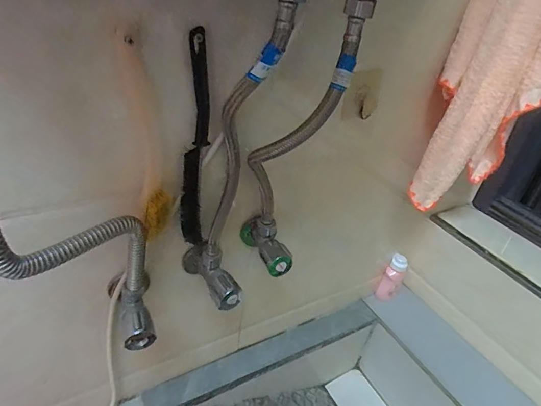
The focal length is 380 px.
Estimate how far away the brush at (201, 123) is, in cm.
37.3
